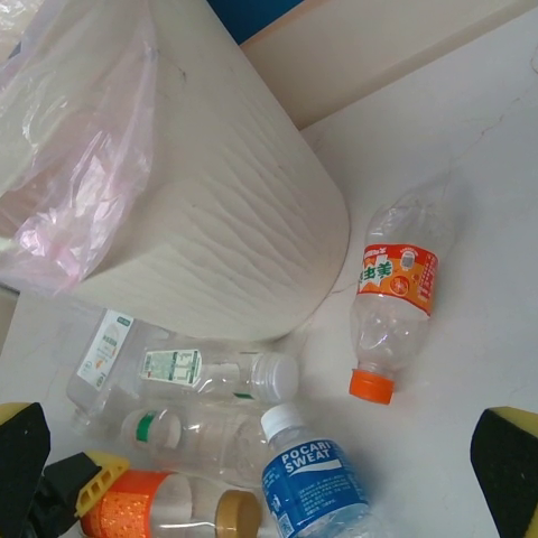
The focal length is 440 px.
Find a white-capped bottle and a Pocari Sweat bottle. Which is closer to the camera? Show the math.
White-capped bottle: pixel (204, 369), depth ≈ 38.5 cm
Pocari Sweat bottle: pixel (316, 498), depth ≈ 27.5 cm
Comparison: 27.5 < 38.5
Closer: Pocari Sweat bottle
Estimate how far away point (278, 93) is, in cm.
49.5
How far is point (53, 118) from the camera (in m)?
0.200
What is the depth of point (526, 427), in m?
0.078
